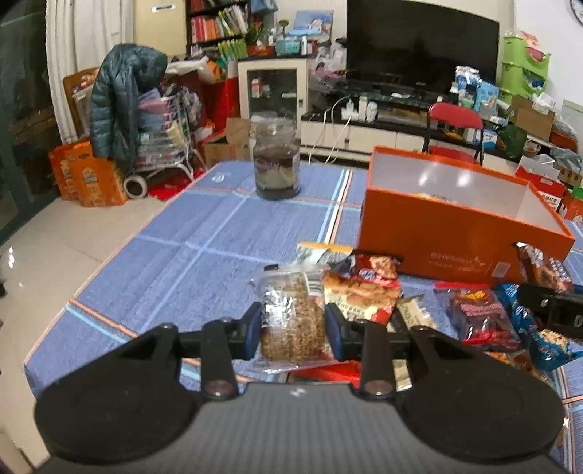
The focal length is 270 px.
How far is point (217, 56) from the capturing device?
1.522 metres

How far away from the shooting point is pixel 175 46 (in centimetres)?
164.1

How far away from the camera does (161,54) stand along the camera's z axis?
101.4 centimetres

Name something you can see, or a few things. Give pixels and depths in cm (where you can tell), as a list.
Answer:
- red-and-white bag (361, 292): 24.5 cm
- dark red cookie packet (375, 268): 28.1 cm
- glass jar (276, 160)

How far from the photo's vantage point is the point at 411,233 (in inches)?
10.93

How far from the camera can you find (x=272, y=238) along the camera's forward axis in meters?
0.376

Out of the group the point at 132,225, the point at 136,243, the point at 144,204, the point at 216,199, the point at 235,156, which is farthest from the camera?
the point at 235,156

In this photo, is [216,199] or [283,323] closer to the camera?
[283,323]

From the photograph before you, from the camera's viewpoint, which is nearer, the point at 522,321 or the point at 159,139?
the point at 522,321

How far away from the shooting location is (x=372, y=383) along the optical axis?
0.204 ft

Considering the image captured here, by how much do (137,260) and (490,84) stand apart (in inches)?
72.12

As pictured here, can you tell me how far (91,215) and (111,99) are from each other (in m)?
0.682

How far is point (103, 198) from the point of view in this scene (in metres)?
1.264

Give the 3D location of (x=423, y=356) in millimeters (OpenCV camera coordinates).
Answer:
(39, 37, 76)

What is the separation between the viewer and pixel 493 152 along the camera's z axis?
4.001 feet

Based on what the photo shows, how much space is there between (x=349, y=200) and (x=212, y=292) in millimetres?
280

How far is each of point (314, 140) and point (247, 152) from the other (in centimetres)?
41.8

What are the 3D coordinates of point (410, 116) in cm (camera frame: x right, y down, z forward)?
(66.1, -76.5, 142.8)
